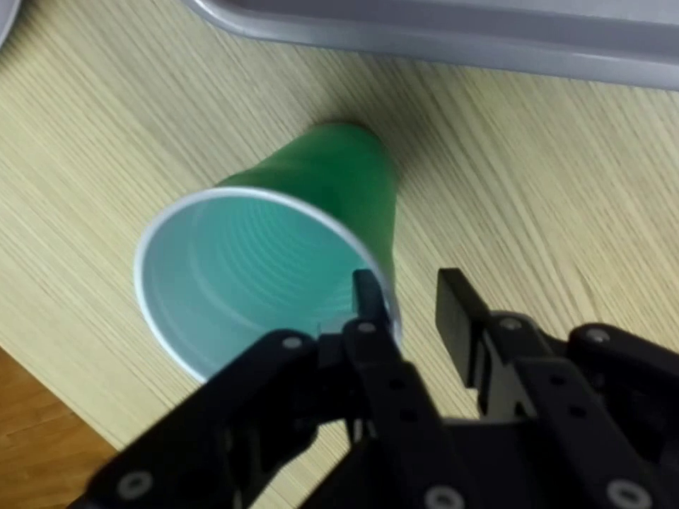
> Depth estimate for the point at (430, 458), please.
7.9 centimetres
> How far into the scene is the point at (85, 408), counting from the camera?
41.0 centimetres
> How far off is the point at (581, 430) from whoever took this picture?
8.8 centimetres
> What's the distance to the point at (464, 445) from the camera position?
9.3 centimetres
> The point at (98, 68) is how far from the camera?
26.4 centimetres
